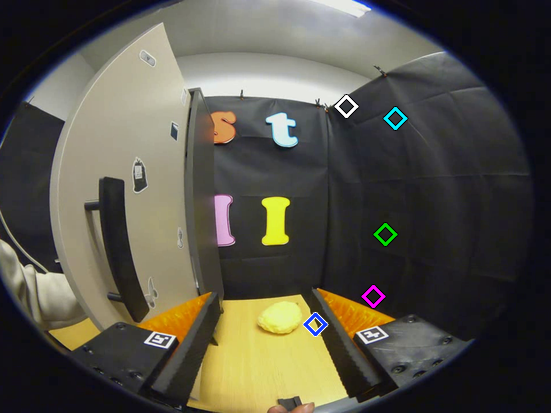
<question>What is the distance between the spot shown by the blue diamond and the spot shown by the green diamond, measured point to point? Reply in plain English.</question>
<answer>The estimated distance from the spot shown by the green diamond to the spot shown by the blue diamond is 45.5 centimetres.</answer>
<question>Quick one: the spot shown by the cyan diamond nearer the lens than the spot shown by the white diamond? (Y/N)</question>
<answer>Y</answer>
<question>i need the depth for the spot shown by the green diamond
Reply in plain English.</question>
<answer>The estimated depth of the spot shown by the green diamond from the camera is 61.0 centimetres.</answer>
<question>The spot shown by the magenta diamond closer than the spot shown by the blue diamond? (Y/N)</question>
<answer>N</answer>
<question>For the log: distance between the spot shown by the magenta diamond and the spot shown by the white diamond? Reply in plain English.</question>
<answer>As the crow flies, the spot shown by the magenta diamond to the spot shown by the white diamond is 103.1 centimetres.</answer>
